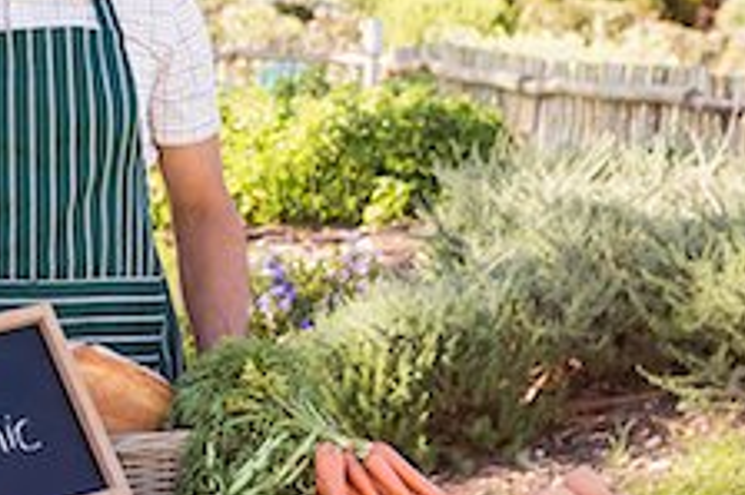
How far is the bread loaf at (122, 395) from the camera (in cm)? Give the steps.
Endpoints: (71, 347), (167, 424)
Physical size ≈ 16.4 cm
Size in the image = sqrt((167 - 71)^2 + (424 - 347)^2) = 123 px
Focal length ≈ 2480 px
Depth = focal length * physical size / size in the image = 2480 * 16.4 / 123 = 330.7 cm
